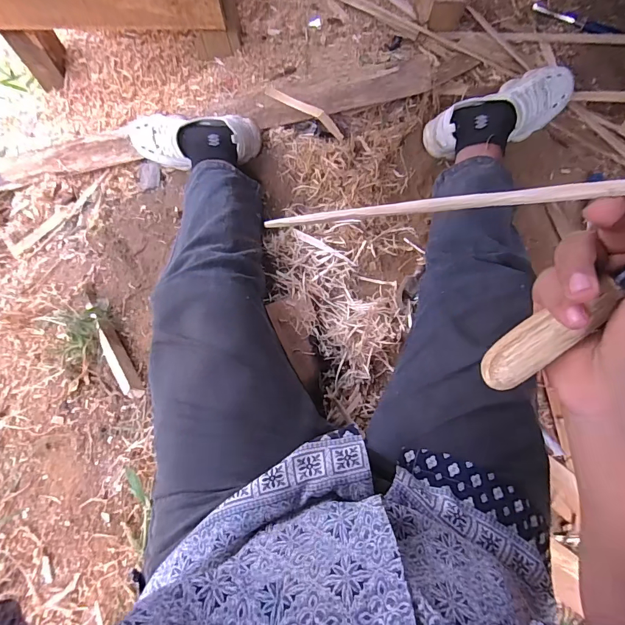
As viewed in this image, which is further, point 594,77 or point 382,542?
point 594,77

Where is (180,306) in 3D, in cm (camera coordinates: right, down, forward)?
(-17.8, -0.8, 53.7)

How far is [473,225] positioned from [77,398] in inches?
30.17

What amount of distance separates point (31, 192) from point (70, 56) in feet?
1.365

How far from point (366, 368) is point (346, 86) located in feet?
2.029

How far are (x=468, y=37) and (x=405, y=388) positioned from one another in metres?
0.890

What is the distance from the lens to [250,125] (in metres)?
0.843

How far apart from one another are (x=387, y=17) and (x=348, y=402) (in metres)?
0.978

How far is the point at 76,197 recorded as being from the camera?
1.113m

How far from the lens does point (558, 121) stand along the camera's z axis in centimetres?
84.2

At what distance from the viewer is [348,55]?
971 mm

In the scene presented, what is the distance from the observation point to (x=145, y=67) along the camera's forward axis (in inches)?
42.49

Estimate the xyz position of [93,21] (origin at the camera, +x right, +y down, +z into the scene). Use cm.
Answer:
(-54.1, -71.9, 98.1)

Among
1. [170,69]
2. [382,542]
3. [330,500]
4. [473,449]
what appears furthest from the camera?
[170,69]

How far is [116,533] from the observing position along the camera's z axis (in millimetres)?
580

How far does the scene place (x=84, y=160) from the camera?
106.4cm

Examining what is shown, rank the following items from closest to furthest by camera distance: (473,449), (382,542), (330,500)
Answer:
(382,542), (330,500), (473,449)

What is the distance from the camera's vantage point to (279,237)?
31.33 inches

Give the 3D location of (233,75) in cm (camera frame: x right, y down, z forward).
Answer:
(-20.3, -60.5, 101.5)

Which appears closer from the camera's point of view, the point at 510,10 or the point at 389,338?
the point at 389,338

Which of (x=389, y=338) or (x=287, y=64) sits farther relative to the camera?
(x=287, y=64)

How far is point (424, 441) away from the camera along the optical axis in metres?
0.453

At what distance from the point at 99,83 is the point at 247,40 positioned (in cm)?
46.6
